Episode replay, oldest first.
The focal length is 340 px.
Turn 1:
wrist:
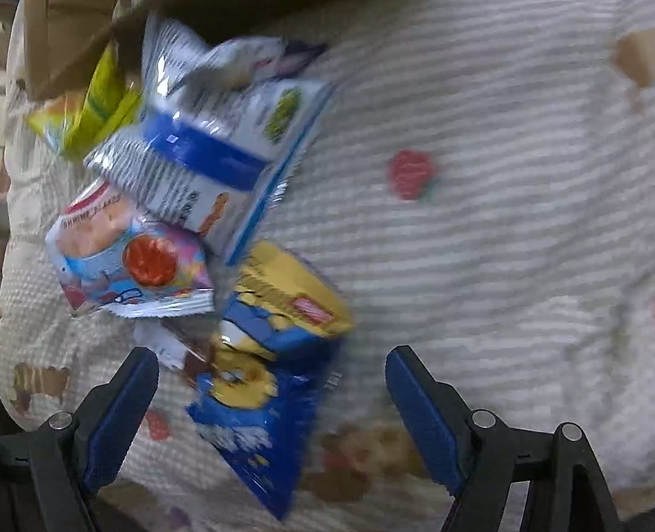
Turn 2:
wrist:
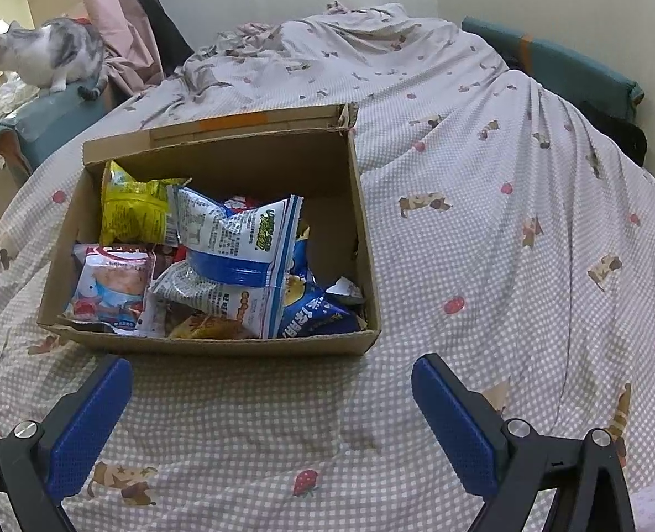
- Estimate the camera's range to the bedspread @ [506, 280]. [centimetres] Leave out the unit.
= 32.7
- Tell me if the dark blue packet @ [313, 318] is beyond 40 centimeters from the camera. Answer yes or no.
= no
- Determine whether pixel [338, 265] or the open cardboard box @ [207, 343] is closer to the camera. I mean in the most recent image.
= open cardboard box @ [207, 343]
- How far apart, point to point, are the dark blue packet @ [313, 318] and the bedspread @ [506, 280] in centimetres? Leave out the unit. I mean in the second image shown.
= 22.0
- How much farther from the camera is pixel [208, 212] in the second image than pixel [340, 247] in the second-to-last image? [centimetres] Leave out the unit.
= 7.6
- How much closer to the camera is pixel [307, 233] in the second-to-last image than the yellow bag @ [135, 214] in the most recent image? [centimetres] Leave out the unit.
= 11.2
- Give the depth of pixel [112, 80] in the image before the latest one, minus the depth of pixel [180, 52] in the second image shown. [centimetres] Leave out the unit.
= -90.5
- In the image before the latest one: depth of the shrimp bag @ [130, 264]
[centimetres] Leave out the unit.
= 15.4
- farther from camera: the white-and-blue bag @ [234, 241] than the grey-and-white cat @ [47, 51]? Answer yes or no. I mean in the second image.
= no
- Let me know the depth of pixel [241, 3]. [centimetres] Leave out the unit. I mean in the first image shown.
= 13.9
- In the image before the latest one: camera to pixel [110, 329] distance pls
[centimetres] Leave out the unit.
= 20.0
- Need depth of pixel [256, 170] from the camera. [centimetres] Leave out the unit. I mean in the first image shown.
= 14.6
